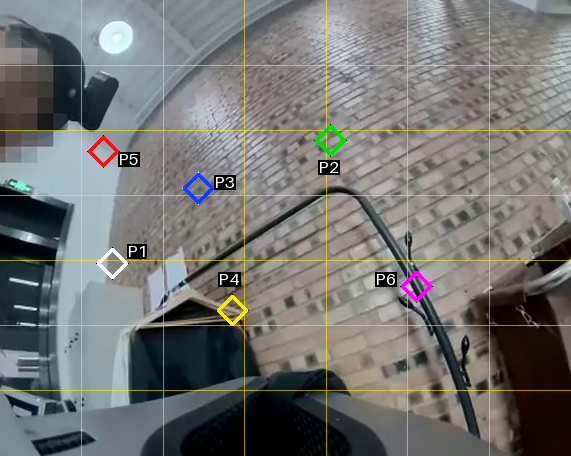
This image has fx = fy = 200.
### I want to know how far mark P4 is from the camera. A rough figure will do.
About 0.8 m.

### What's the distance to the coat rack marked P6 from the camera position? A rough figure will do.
About 0.4 m.

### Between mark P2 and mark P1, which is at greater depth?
Mark P1.

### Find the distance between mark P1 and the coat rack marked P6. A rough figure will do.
About 2.6 m.

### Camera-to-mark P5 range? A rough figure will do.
About 2.7 m.

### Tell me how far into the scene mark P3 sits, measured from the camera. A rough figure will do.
About 1.4 m.

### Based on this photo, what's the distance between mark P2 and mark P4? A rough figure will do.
About 1.0 m.

